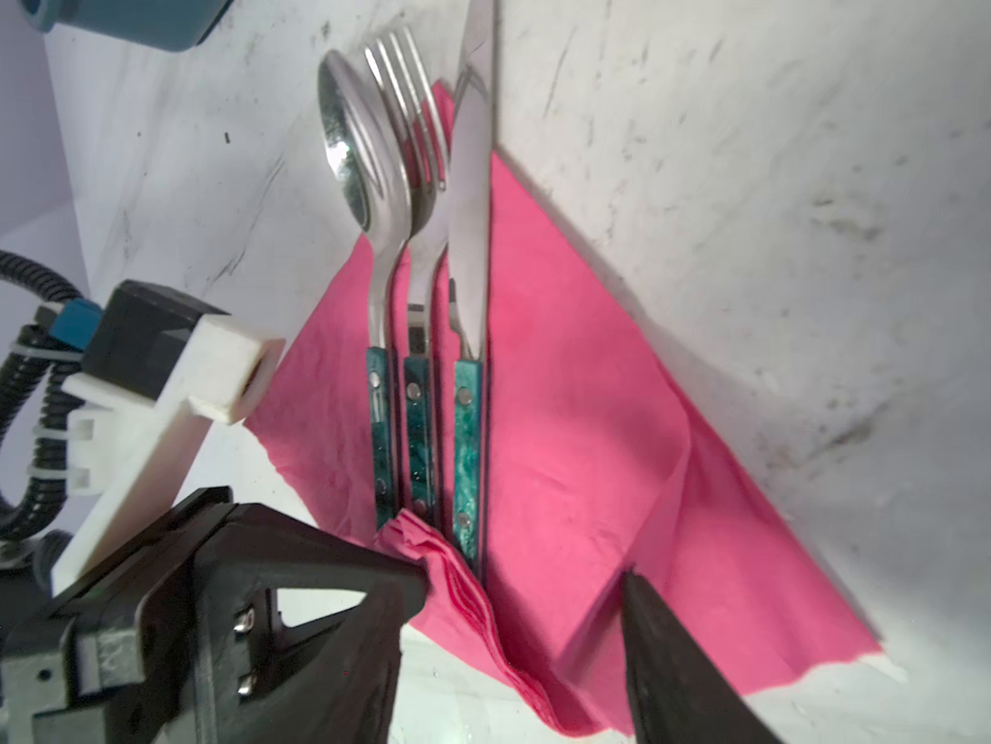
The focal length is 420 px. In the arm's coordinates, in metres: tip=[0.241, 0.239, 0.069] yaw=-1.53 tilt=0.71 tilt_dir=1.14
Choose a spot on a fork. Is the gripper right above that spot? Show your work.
Fork: at (391, 55)
Spot straight below the gripper: (594, 505)
Error right in the image ≈ -0.080 m
Error up in the image ≈ 0.141 m
Image right, in the arm's axes = (cos(yaw), sin(yaw)) = (cos(-1.53), sin(-1.53)) = (0.041, -0.999)
Image up, in the arm's axes = (-sin(yaw), cos(yaw)) = (0.999, 0.041)
Move = error right × image right + error up × image up = -0.080 × (0.041, -0.999) + 0.141 × (0.999, 0.041) = (0.138, 0.086) m
Target = tip + move = (0.241, 0.239) + (0.138, 0.086) = (0.379, 0.325) m
Distance to move = √(0.138² + 0.086²) = 0.163 m
Lined up (within 0.02 m)? 0.163 ≥ 0.02, so no
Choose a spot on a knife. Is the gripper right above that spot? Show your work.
Knife: at (473, 88)
Spot straight below the gripper: (594, 505)
Error right in the image ≈ -0.046 m
Error up in the image ≈ 0.124 m
Image right, in the arm's axes = (cos(yaw), sin(yaw)) = (cos(-1.53), sin(-1.53)) = (0.041, -0.999)
Image up, in the arm's axes = (-sin(yaw), cos(yaw)) = (0.999, 0.041)
Move = error right × image right + error up × image up = -0.046 × (0.041, -0.999) + 0.124 × (0.999, 0.041) = (0.122, 0.051) m
Target = tip + move = (0.241, 0.239) + (0.122, 0.051) = (0.363, 0.290) m
Distance to move = √(0.122² + 0.051²) = 0.132 m
Lined up (within 0.02 m)? 0.132 ≥ 0.02, so no
